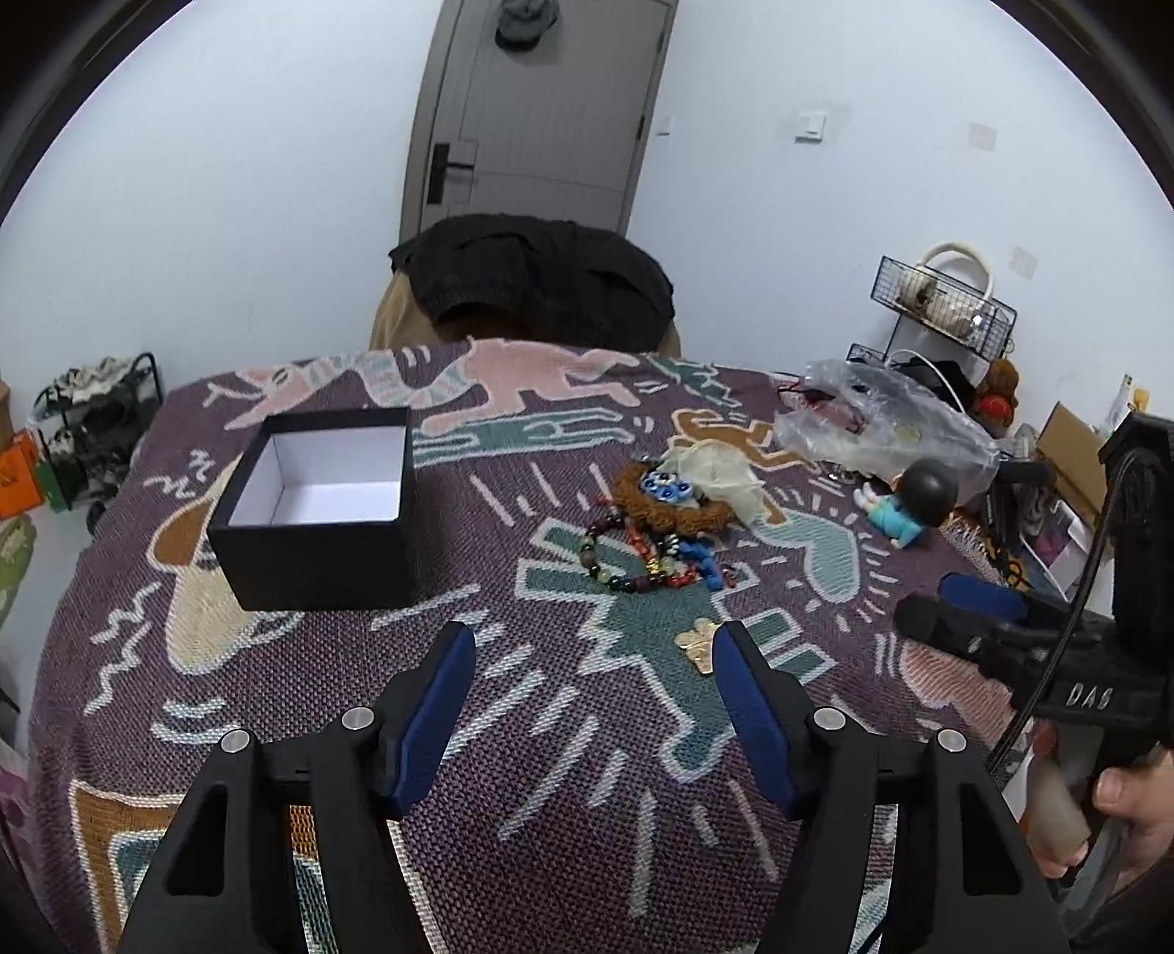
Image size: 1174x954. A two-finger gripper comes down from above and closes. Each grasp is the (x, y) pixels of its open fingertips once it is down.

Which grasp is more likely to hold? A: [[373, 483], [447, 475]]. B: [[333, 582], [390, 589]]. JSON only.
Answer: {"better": "A", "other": "finger_hits_object"}

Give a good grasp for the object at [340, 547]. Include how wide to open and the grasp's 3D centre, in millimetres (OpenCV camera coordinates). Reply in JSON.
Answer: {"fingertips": [[386, 484], [431, 491]], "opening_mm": 30, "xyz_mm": [-109, -14, 255]}

